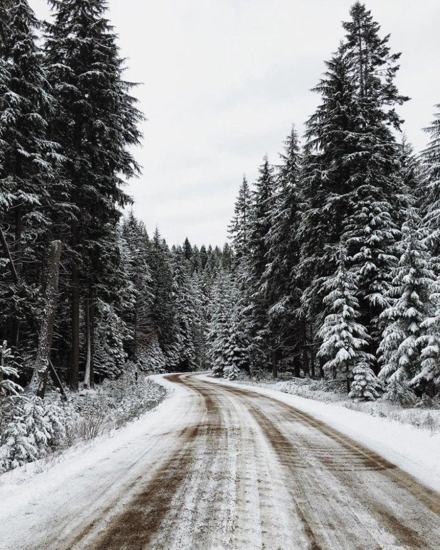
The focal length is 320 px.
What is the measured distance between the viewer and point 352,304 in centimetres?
1444

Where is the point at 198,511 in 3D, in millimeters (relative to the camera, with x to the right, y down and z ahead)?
(-221, 2398, 3289)

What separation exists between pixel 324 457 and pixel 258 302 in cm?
2266

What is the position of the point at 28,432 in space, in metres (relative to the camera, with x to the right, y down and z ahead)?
(-3.64, 2.99, 6.18)

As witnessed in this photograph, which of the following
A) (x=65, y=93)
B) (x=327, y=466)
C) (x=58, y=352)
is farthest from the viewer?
(x=58, y=352)

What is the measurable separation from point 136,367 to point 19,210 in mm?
22043

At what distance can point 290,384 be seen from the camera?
781 inches

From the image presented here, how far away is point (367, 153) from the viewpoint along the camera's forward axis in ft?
53.4

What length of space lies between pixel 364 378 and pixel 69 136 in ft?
56.8

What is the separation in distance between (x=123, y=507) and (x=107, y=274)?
14.2m

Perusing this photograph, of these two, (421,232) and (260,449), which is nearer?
(260,449)

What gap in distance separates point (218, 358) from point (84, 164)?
2379 cm

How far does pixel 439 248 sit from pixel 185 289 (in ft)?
142

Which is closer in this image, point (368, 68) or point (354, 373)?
point (354, 373)

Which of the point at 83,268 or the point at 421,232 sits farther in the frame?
the point at 83,268

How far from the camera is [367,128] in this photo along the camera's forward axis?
1733 cm

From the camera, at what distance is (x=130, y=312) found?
122ft

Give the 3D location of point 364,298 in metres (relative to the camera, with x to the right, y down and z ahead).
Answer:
(6.59, 1.06, 14.73)

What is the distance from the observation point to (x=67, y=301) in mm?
16547

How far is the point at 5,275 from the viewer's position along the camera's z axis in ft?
43.6

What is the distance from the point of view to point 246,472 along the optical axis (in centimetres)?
441

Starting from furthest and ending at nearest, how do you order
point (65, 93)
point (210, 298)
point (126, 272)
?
point (210, 298)
point (126, 272)
point (65, 93)

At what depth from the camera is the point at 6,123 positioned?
1189 centimetres
